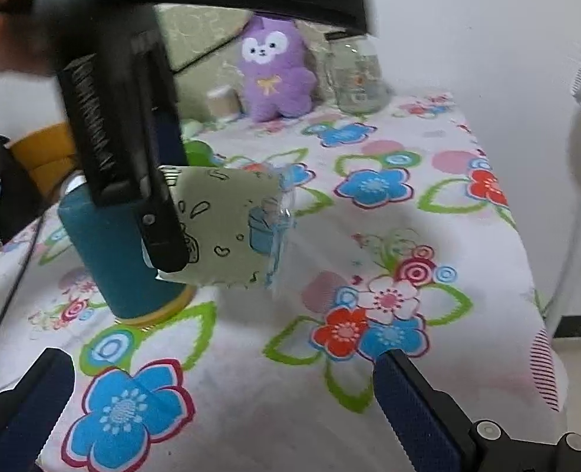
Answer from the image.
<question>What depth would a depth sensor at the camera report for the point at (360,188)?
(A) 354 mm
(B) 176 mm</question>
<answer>A</answer>
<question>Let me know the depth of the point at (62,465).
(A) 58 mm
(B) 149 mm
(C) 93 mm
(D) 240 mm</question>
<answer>B</answer>
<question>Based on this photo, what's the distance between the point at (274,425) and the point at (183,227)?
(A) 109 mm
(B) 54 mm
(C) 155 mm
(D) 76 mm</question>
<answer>A</answer>
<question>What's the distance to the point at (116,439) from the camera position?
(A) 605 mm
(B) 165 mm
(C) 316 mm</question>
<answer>B</answer>
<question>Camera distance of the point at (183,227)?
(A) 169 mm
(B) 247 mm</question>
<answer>A</answer>
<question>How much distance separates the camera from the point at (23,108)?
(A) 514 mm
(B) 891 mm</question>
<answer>B</answer>
